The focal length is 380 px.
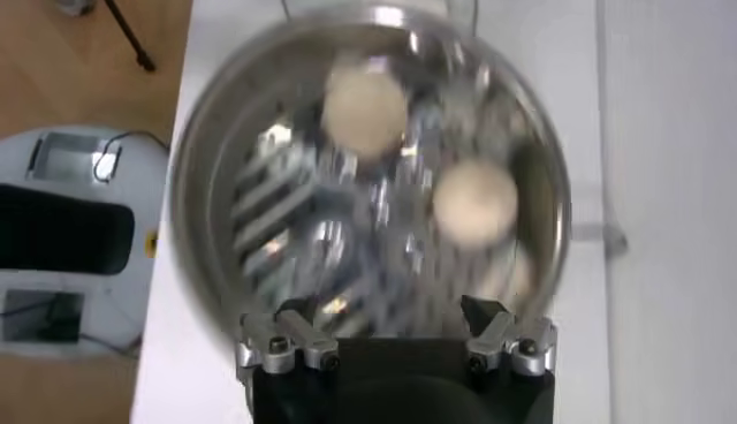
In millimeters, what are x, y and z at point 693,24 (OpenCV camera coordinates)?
(417, -248, 493)

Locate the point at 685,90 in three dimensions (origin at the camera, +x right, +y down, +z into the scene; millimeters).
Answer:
(399, -161, 483)

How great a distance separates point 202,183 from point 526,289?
10.56 inches

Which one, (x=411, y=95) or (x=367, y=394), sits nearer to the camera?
(x=367, y=394)

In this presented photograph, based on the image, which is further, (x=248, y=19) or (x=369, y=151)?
(x=248, y=19)

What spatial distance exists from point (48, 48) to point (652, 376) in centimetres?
174.7

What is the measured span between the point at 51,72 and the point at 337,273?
1423 millimetres

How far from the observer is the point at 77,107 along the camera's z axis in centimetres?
120.0

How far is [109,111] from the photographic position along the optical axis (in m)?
1.207

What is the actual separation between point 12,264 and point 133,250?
0.718 feet

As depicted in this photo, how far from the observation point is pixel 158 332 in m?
0.444

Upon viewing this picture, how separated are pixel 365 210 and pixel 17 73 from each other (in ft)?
4.845

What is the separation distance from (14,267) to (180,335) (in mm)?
577

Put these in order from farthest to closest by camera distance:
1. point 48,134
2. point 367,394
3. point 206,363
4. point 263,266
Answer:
point 48,134 > point 206,363 > point 263,266 > point 367,394

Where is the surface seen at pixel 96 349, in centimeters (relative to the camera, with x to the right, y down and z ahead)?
(-66.7, 32.1, 91.2)

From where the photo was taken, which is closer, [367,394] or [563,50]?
[367,394]

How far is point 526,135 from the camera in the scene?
308 mm

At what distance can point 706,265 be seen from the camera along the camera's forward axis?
51.7cm

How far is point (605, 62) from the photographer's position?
55.3 cm

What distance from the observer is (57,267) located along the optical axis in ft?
2.698

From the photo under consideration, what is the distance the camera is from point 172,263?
17.97 inches

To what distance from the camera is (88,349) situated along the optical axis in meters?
0.908

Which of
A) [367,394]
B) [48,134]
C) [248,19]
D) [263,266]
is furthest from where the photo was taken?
[48,134]
